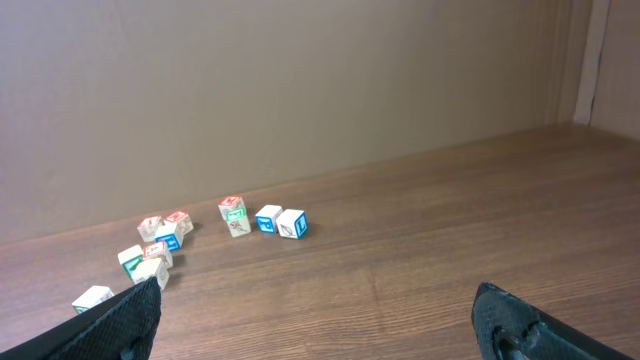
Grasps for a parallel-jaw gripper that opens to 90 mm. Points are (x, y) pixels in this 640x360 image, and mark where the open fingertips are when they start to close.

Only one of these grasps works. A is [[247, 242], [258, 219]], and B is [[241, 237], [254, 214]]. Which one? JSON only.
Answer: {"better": "B", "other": "slips"}

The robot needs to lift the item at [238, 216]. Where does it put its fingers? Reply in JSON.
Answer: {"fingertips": [[217, 233], [262, 219]]}

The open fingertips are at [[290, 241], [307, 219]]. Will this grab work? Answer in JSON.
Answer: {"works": true}

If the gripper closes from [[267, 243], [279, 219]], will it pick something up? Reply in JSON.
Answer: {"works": false, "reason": "slips"}

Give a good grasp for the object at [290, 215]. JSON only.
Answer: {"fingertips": [[270, 235], [314, 231]]}

